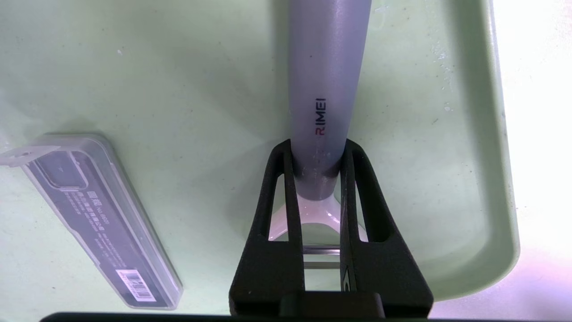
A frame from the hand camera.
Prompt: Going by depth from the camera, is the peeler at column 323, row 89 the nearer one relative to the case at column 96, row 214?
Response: Yes.

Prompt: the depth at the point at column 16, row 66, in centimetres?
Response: That's 10.9cm.

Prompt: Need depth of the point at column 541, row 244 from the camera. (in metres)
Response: Its depth is about 0.145m.

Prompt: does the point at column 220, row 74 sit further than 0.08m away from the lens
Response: Yes.

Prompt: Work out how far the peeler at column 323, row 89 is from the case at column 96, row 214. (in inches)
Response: 4.7in or so.

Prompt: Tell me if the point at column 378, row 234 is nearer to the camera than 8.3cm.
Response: No.

